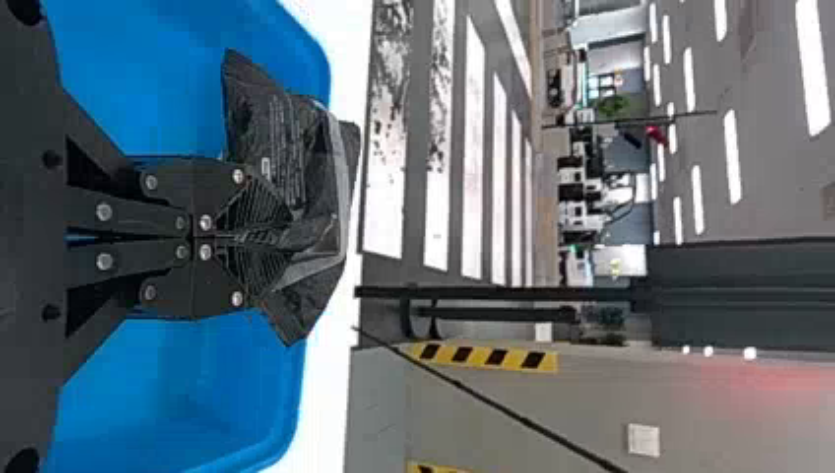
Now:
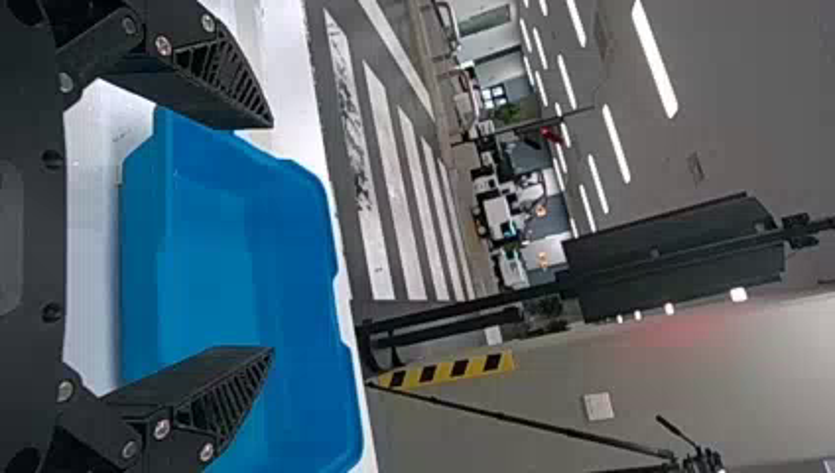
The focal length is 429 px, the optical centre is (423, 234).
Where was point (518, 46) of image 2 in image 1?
[642, 34]
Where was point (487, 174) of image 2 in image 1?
[575, 166]
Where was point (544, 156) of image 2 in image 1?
[641, 159]
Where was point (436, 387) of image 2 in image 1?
[467, 370]
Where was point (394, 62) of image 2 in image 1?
[502, 27]
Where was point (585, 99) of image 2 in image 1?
[707, 102]
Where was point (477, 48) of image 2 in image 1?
[595, 30]
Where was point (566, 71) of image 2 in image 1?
[691, 68]
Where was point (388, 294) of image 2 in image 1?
[441, 263]
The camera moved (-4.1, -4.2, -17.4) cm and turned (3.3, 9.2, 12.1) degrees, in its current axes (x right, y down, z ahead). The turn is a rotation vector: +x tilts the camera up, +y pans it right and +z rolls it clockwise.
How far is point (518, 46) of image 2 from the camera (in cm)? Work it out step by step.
Match in image 1: (642, 34)
Lens distortion: small
With the camera's turn undone = (642, 34) rotated by (-3.3, -9.2, -12.1) degrees = (518, 43)
Disparity in y = 43 - 46 = -3 px, too small to triangulate
Estimated depth ≈ 715.0 cm
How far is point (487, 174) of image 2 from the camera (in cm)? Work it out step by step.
Match in image 1: (575, 166)
Lens distortion: small
With the camera's turn undone = (575, 166) rotated by (-3.3, -9.2, -12.1) degrees = (487, 171)
Disparity in y = 171 - 174 = -3 px, too small to triangulate
Estimated depth ≈ 693.2 cm
